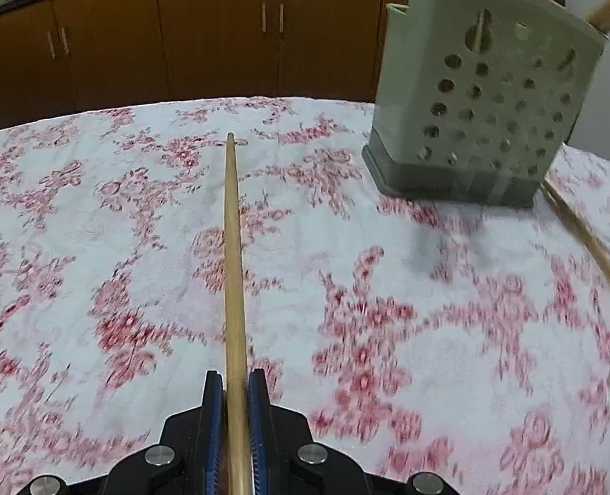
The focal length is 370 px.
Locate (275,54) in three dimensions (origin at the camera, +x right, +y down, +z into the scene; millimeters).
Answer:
(-79, -701, 1226)

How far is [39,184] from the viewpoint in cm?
20.2

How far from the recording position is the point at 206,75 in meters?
1.236

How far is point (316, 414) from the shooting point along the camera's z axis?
12.3cm

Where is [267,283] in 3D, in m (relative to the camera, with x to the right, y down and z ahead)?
(-0.017, 0.016, 0.164)

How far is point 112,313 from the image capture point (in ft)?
0.462

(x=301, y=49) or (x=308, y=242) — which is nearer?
(x=308, y=242)

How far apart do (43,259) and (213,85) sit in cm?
128.3

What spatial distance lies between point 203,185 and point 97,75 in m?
1.300

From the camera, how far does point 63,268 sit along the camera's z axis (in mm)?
155

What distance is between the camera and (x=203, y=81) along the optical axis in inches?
49.20

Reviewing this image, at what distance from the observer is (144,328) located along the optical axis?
13.8 cm

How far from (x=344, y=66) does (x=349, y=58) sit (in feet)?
0.122

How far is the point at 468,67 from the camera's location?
16.6 centimetres

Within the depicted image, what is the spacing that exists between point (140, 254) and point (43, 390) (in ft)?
0.261

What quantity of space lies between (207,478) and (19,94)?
5.347 ft

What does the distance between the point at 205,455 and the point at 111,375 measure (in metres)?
0.073

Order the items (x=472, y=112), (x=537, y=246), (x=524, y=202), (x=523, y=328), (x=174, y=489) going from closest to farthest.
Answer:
(x=174, y=489) → (x=523, y=328) → (x=472, y=112) → (x=537, y=246) → (x=524, y=202)

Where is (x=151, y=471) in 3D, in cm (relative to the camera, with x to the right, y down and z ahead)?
(-3.0, 4.5, 6.1)

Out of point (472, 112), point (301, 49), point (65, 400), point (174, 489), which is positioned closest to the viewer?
point (174, 489)

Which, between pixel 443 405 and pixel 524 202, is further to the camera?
pixel 524 202

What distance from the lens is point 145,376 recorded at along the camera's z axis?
124mm

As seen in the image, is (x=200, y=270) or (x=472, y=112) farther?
(x=472, y=112)
